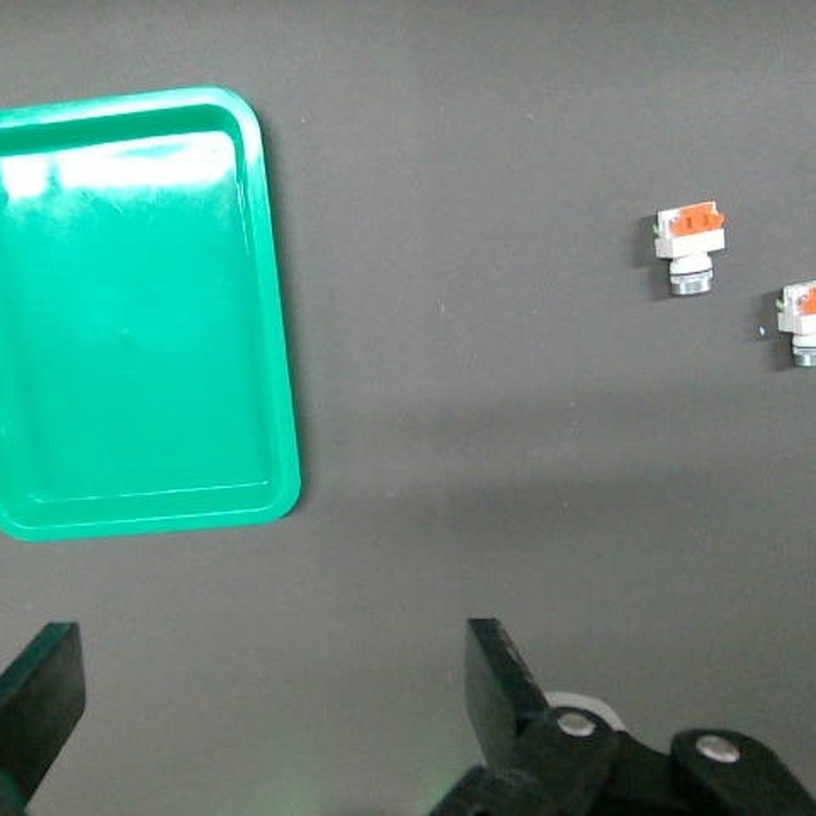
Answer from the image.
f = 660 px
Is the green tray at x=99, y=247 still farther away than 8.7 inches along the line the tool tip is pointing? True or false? True.
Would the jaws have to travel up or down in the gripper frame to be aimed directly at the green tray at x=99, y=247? Up.
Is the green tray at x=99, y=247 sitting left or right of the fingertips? Left.
